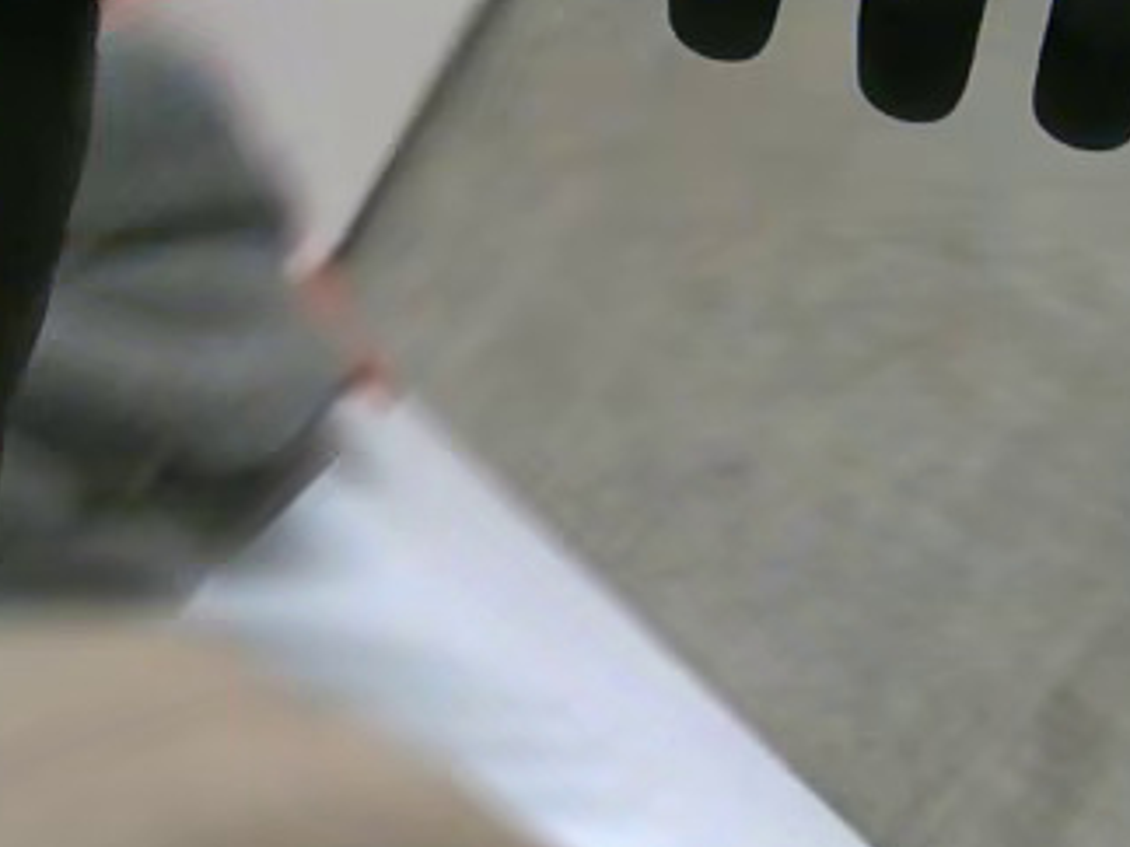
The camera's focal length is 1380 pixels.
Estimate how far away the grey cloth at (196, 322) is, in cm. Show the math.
True size ~ 15.2 cm
Opposite edges: (130, 593), (242, 134)
Apparent size = sqrt((242 - 130)**2 + (593 - 134)**2) = 472 px
Depth = focal length * true size / apparent size = 1380 * 15.2 / 472 = 44.4 cm
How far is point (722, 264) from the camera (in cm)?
78.5
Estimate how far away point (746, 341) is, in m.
0.769
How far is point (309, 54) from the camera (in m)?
0.868
